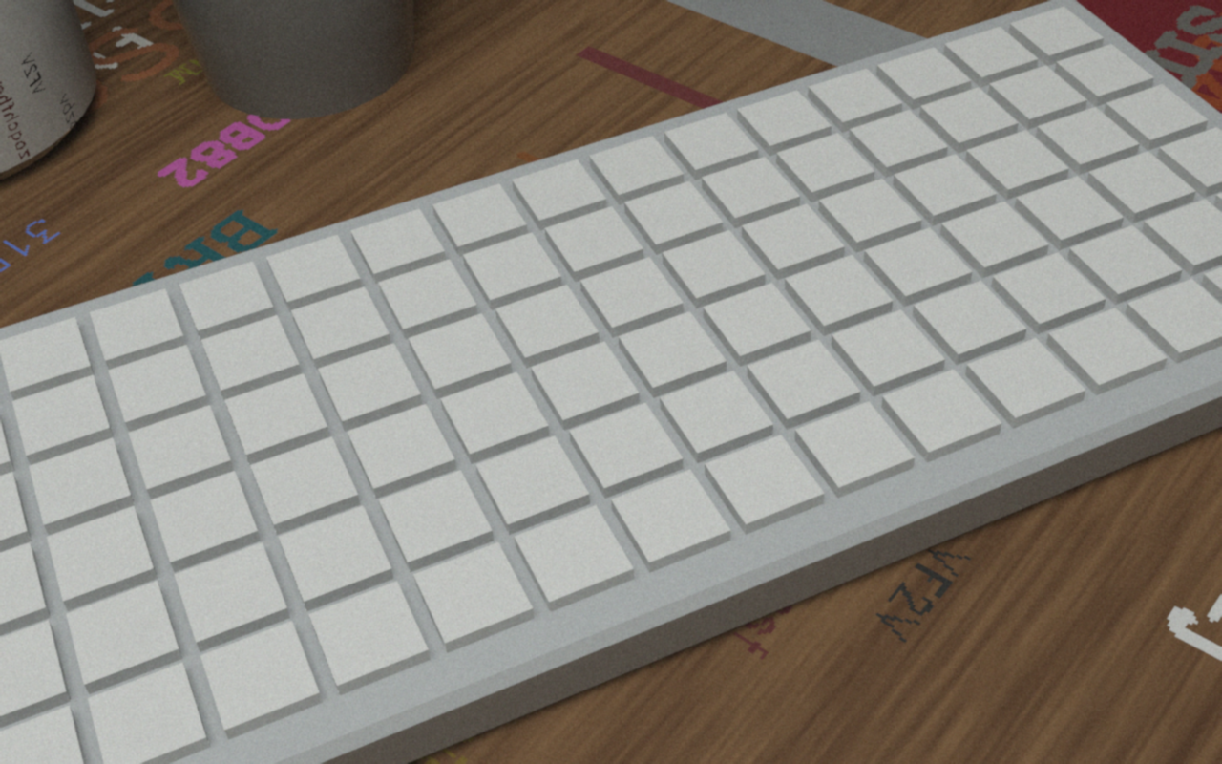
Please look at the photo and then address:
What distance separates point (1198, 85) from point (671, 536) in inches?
8.12

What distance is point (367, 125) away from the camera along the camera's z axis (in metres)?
0.391

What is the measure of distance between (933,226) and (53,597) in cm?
19.2

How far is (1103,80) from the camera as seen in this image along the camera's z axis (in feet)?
1.188

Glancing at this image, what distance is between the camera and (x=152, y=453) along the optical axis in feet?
0.957

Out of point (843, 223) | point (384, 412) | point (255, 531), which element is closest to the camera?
point (255, 531)

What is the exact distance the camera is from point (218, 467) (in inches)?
11.40

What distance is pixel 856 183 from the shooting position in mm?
342

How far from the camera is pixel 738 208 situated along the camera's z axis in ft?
1.099

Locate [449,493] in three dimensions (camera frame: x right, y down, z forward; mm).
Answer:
(-30, 20, 282)

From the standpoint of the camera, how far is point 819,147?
0.349m

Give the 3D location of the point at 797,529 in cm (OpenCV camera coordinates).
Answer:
(3.3, 2.6, 27.6)

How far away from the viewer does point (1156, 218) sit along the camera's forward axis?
32.7 cm

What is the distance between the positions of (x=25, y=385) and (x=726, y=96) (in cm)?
18.5

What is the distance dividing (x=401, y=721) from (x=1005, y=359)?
13.5cm

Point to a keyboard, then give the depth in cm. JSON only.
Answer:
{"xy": [600, 402], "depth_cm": 29.6}

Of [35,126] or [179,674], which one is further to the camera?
[35,126]

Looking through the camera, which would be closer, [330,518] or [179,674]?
[179,674]
